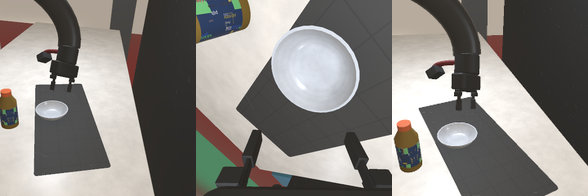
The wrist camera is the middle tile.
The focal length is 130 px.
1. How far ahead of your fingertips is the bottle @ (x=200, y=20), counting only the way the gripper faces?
6.1 cm
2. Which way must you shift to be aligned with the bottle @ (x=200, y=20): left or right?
left
